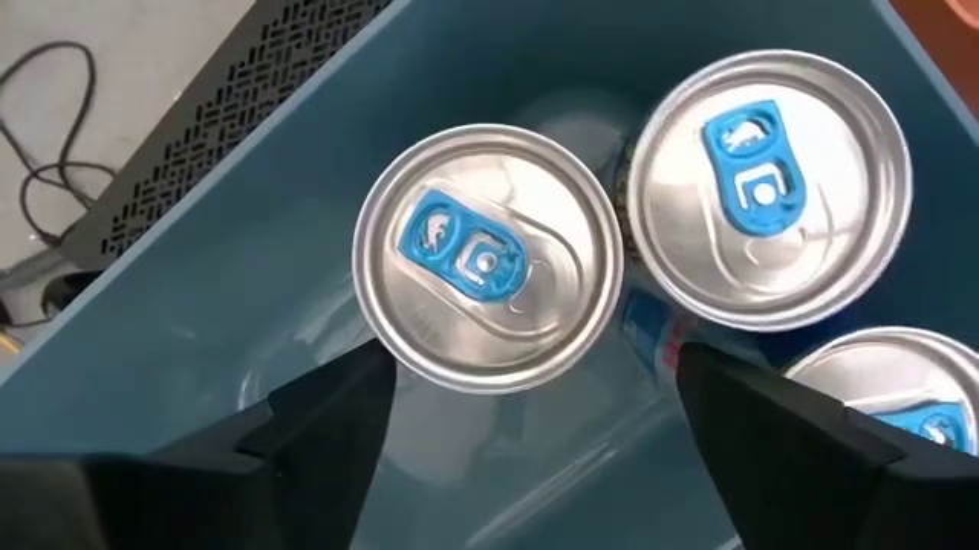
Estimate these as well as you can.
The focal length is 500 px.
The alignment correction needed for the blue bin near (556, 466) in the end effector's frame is 0.02 m to the right and 0.11 m down.
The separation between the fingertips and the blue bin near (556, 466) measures 0.15 m.
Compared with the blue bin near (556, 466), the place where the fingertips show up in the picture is higher.
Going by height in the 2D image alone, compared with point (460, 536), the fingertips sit higher.
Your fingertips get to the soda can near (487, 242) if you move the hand 0.01 m to the left, 0.03 m up and 0.01 m back.
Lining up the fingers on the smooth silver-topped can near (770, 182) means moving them 0.04 m to the right and 0.04 m up.
